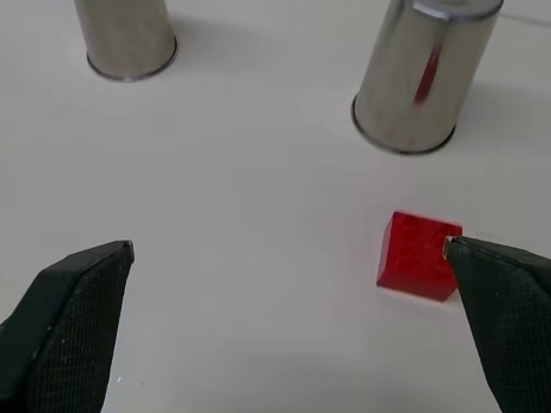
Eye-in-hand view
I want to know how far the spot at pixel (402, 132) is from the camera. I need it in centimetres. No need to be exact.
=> Its depth is about 26 cm.
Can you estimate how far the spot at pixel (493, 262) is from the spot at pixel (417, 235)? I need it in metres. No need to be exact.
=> ~0.14 m
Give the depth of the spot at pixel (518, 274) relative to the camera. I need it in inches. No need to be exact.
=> The spot at pixel (518, 274) sits about 3 in away.
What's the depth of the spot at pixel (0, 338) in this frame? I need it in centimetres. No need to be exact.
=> It's roughly 6 cm from the lens.
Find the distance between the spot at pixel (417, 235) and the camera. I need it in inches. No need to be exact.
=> Approximately 9 in.
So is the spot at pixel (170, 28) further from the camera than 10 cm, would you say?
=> yes
